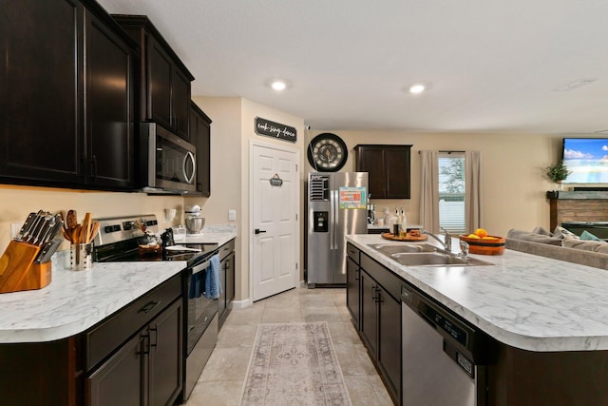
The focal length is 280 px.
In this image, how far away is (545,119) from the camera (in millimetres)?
4418

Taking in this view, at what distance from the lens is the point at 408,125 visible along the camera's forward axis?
482cm

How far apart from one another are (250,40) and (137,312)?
2.09 meters

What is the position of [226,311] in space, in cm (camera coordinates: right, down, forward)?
(-84, 118, 302)

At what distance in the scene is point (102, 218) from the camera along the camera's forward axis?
6.52ft

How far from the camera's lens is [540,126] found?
16.0 feet

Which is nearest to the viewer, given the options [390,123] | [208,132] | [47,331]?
[47,331]

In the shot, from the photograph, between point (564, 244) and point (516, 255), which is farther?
point (564, 244)

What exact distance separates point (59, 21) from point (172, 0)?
0.78 meters

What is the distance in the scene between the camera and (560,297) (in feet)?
3.51

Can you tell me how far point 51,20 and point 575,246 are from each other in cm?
413

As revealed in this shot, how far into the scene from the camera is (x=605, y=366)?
2.69ft

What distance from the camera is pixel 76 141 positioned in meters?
1.36

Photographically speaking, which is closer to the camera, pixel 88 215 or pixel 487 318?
pixel 487 318

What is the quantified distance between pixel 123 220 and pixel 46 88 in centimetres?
123

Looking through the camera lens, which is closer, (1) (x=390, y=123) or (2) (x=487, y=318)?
(2) (x=487, y=318)

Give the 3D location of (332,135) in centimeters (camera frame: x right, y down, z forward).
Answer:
(53, -123, 505)

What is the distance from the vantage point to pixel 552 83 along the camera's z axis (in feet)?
10.1

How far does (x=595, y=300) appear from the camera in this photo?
1.04 meters

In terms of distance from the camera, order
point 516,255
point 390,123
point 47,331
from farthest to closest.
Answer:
point 390,123
point 516,255
point 47,331

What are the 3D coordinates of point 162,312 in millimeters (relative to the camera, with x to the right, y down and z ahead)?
(-759, 588, 1492)

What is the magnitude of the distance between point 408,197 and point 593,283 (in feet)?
12.2

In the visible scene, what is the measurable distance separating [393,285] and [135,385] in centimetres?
140
